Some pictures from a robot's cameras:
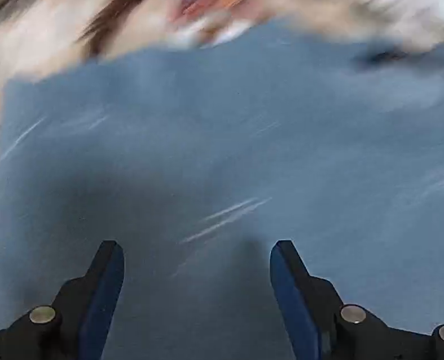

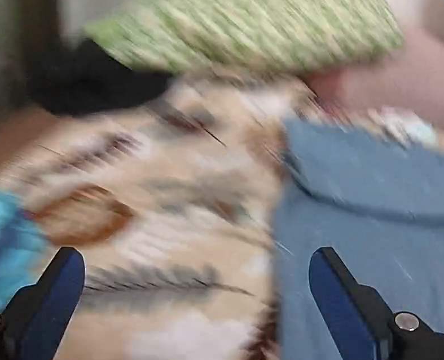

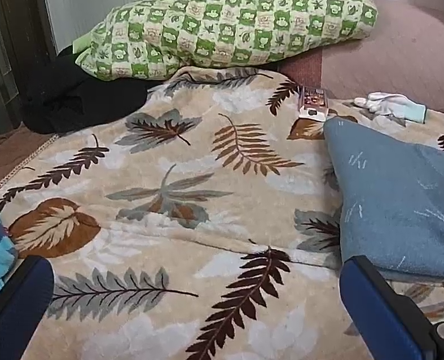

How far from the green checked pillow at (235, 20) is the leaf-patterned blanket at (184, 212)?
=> About 42.7 centimeters apart.
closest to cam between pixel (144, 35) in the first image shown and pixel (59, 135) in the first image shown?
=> Going with pixel (59, 135) in the first image shown.
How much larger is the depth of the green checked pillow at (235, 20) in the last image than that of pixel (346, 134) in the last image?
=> Approximately 11.1 centimeters.
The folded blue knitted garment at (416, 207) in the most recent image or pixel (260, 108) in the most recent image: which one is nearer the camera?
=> It looks like the folded blue knitted garment at (416, 207) in the most recent image is nearer.
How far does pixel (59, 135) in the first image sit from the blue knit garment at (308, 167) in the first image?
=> About 13.0 centimeters.
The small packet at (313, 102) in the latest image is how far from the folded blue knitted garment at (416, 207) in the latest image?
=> It comes to 39.0 centimeters.
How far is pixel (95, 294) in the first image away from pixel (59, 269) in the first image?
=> About 6.3 centimeters apart.
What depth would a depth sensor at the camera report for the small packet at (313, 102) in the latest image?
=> Its depth is about 73.0 centimeters.
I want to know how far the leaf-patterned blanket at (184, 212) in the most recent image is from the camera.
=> Depth: 48.8 centimeters.
